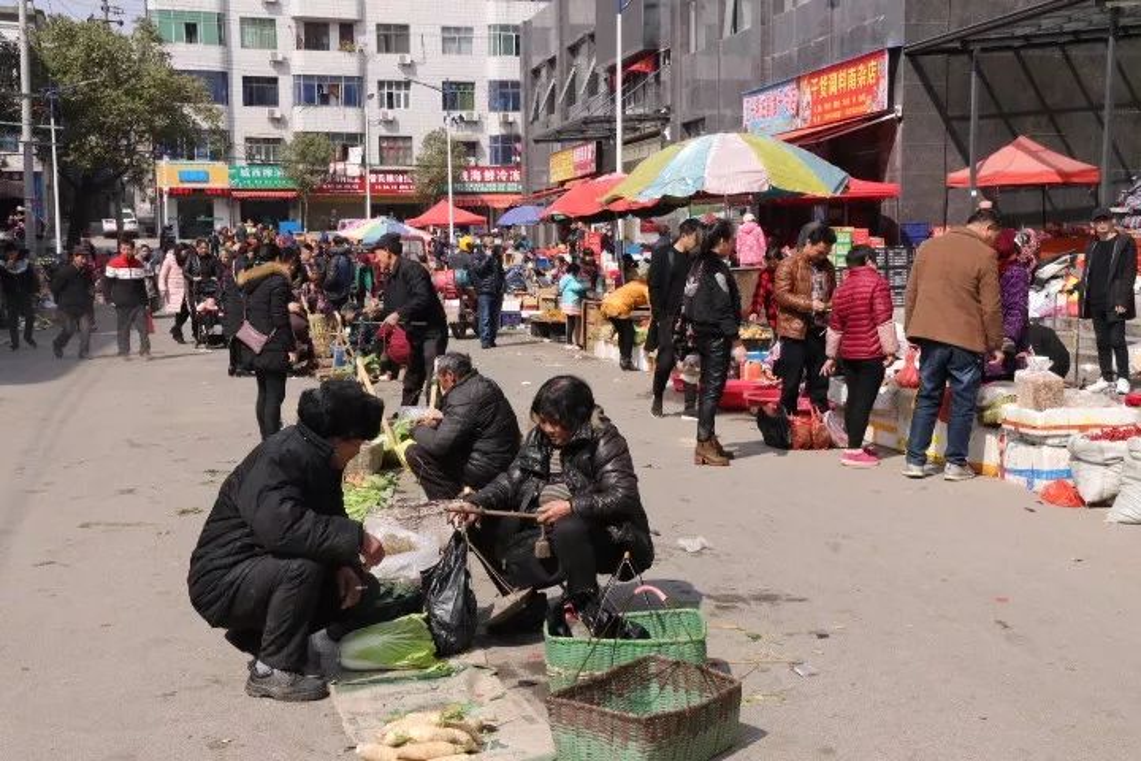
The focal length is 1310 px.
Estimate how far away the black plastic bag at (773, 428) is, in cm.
1058.6
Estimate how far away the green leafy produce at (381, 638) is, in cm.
529.7
